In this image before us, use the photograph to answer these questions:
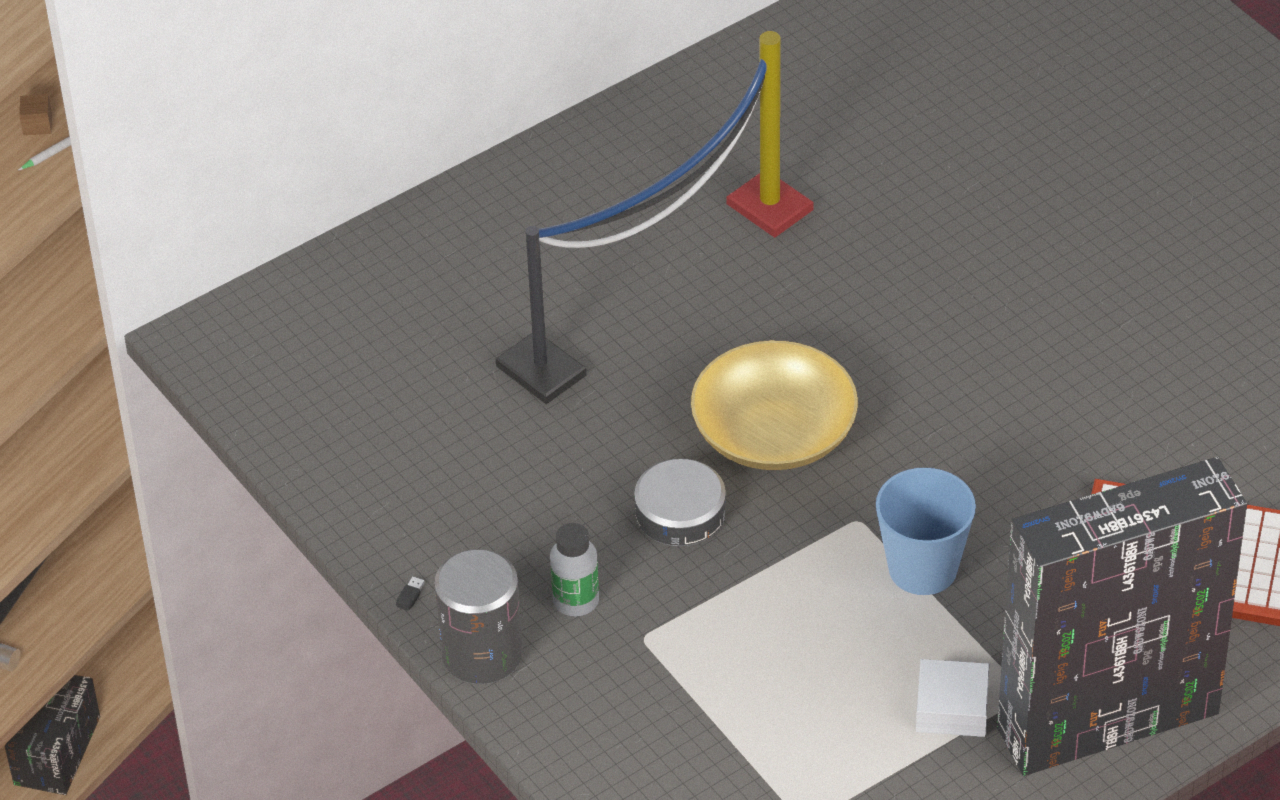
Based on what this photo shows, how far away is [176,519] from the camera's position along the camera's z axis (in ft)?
13.509

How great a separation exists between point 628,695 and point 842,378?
0.409 m

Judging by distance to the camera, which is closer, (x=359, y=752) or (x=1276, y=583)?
(x=1276, y=583)

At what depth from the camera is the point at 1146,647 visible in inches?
134.88

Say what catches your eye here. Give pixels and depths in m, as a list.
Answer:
- can [479, 616]: 3.509 m

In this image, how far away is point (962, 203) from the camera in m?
3.985

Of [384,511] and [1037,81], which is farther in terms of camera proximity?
[1037,81]

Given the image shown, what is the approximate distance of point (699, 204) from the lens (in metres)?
3.993

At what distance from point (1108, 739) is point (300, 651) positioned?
1.189 metres

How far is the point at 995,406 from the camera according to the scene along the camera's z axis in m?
3.799

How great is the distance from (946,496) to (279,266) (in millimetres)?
748

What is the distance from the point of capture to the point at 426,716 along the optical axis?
15.166ft

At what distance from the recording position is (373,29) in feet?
12.595

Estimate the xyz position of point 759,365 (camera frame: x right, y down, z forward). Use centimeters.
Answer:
(11.5, -3.3, 381.4)

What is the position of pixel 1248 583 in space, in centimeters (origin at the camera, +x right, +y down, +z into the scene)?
(55.8, 16.8, 362.5)

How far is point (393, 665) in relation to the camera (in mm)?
4518

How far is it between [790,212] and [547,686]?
63.1cm

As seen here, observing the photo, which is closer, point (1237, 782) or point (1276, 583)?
point (1276, 583)
